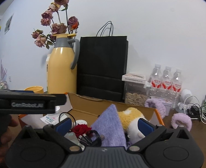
Tell me if the purple cloth at (x=109, y=126) is nearer to the camera than 27 cm.
Answer: yes
Tell me if the plush toy at (x=130, y=117) is nearer to the camera than 40 cm.
Answer: yes
Tell me if point (x=167, y=46) is nearer to the camera than 20 cm.
Answer: no
Tell me if point (x=160, y=27) is nearer to the camera than 18 cm.
Answer: no
Tell me if point (x=148, y=19) is nearer to the camera than 30 cm.
Answer: no
Tell me if point (x=22, y=58) is nearer to the camera than 40 cm.
Answer: no
Range to point (x=45, y=106)? (Unit: centimetres) Leave out the unit.
Answer: 9.0
Find the depth of point (x=164, y=64). (Unit: centimetres) Leave out the unit.
Answer: 46.8
